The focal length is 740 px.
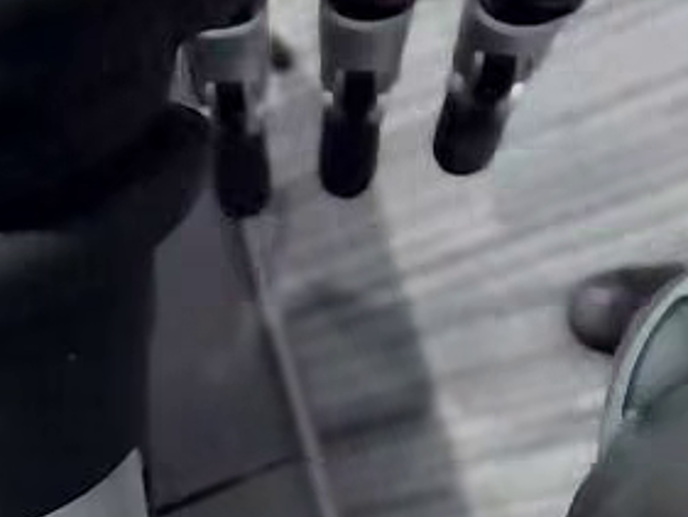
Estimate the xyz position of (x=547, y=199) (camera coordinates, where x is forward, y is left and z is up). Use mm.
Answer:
(576, -154, 44)

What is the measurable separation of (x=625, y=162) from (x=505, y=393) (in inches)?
7.69

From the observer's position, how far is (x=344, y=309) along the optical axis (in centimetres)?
65.0

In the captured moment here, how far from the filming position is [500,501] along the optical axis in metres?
0.590

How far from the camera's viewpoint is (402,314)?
627 millimetres

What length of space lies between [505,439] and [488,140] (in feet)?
1.494

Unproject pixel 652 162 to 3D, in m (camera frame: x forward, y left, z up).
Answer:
(0.544, -0.219, 0.068)

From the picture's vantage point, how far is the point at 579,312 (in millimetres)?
559

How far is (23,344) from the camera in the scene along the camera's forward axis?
0.179 feet

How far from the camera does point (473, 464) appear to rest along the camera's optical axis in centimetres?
60.0

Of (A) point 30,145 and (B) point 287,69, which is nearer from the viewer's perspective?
(A) point 30,145

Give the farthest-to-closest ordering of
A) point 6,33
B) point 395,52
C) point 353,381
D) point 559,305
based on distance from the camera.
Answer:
point 353,381 → point 559,305 → point 395,52 → point 6,33

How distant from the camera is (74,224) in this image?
54 millimetres

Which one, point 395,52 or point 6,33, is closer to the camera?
point 6,33

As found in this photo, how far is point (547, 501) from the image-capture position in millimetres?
575

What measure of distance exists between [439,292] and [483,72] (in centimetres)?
47.3

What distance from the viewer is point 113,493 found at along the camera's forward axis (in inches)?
2.57

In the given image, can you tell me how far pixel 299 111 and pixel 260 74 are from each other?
537mm

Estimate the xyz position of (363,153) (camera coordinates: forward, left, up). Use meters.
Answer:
(0.182, -0.004, 0.025)

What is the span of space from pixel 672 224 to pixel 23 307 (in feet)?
1.800

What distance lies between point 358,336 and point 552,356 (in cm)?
16.4

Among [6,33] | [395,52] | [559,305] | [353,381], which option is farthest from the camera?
[353,381]
